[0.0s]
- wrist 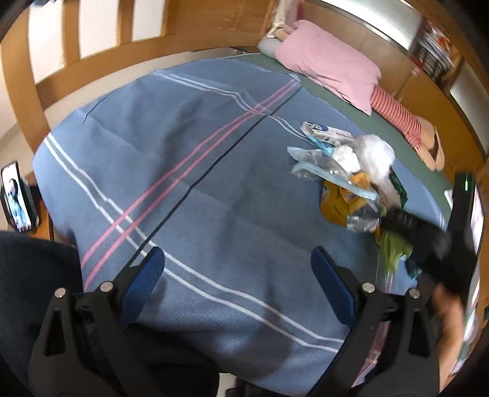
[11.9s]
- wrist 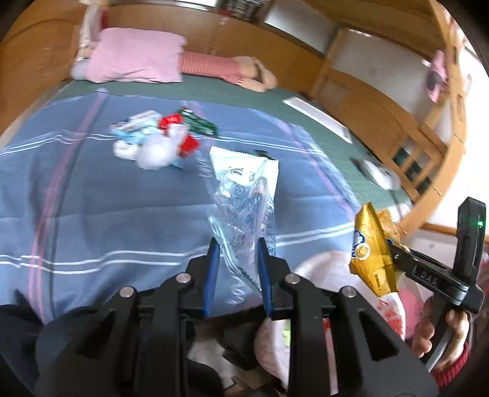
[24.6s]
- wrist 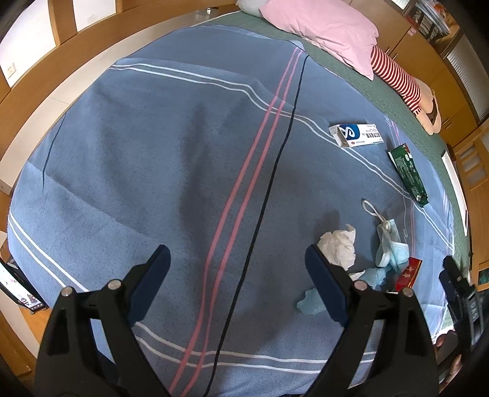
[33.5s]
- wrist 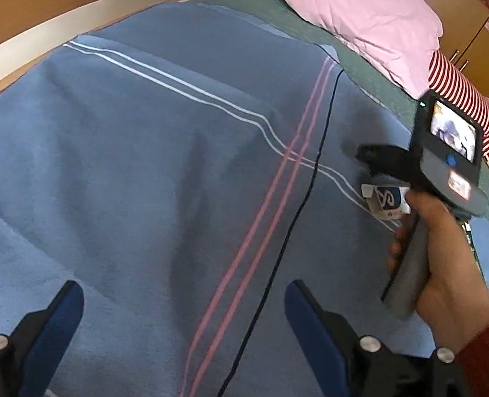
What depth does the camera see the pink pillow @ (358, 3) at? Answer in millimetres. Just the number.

601

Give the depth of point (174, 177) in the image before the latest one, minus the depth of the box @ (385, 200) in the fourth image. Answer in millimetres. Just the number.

-145

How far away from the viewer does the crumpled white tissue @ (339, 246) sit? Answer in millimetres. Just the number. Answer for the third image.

162

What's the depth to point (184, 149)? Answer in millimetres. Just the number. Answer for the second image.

379

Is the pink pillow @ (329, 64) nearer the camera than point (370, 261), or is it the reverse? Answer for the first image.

point (370, 261)

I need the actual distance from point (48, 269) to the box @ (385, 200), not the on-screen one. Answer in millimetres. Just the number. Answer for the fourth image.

341

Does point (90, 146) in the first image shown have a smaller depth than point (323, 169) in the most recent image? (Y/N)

Y

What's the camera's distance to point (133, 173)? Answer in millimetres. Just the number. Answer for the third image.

170

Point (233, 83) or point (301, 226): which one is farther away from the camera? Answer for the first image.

point (233, 83)

